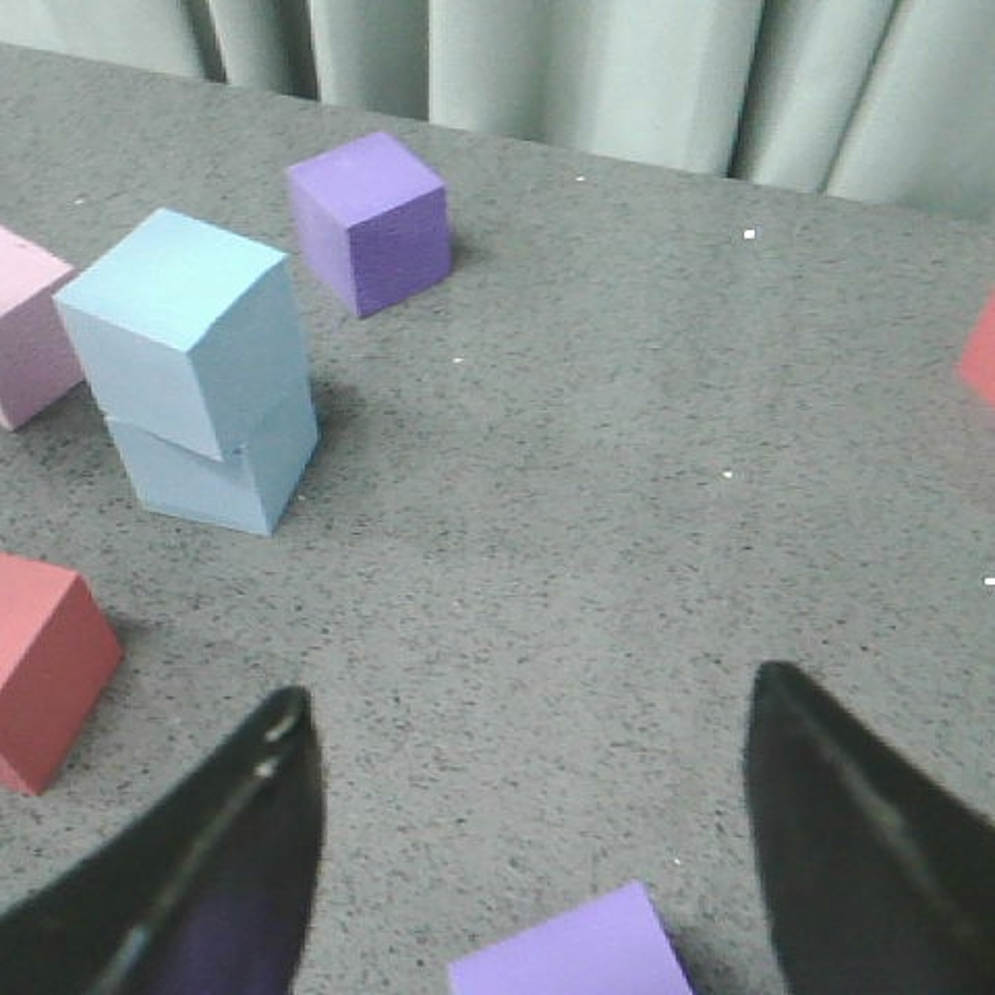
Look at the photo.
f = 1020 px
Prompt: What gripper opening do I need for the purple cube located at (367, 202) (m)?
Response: 0.085 metres

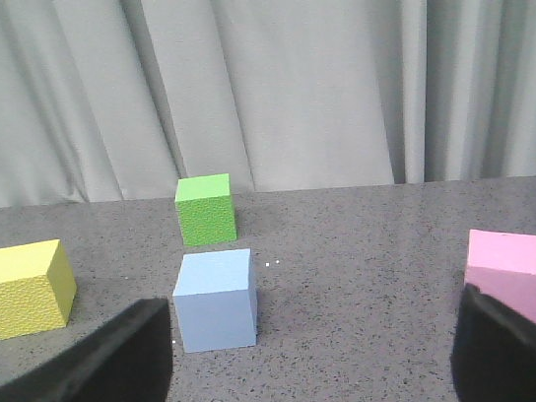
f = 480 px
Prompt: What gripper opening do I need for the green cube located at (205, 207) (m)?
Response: 0.059 metres

